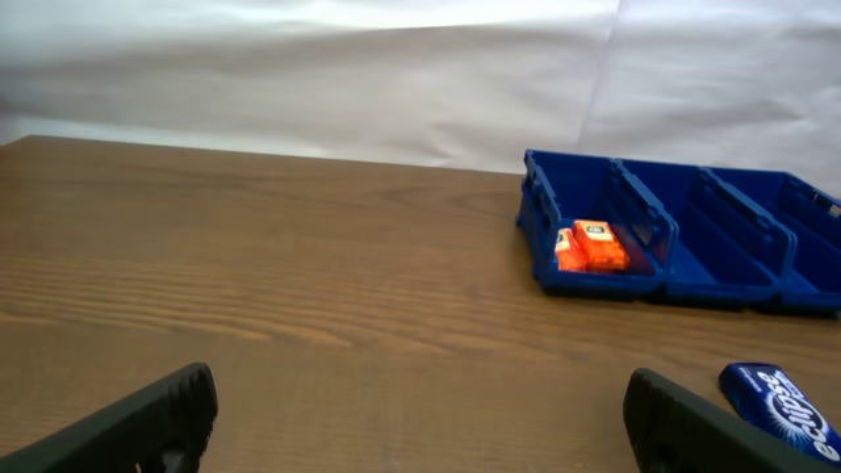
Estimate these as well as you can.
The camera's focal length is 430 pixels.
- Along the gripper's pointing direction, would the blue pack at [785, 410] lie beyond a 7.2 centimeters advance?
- yes
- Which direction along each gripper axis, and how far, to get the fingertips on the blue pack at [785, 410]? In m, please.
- right by 0.230 meters, then down by 0.145 meters, then forward by 0.136 meters
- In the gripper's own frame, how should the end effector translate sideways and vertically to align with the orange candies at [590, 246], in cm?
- right by 15.0 centimeters, then down by 11.2 centimeters
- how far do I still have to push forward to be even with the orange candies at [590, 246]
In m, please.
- 0.294 meters
